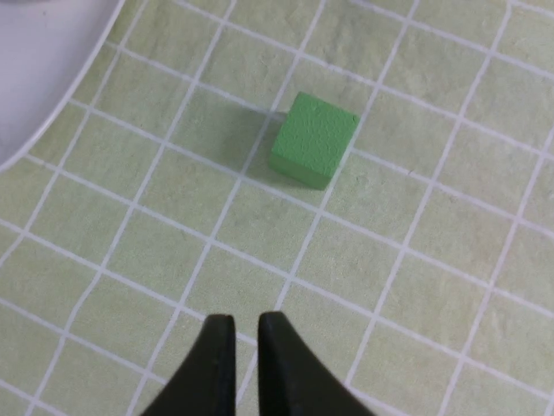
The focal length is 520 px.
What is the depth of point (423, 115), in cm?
30.3
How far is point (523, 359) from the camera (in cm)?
27.8
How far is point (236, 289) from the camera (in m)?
0.293
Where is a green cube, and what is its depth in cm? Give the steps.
Pixel: (317, 130)
Opposite edges: (295, 179), (329, 104)
Apparent size = √((329 - 295)² + (179 - 104)²) = 82 px
Actual size ≈ 4.4 cm
Depth = focal length · actual size / apparent size = 520 · 4.4 / 82 = 27.9 cm
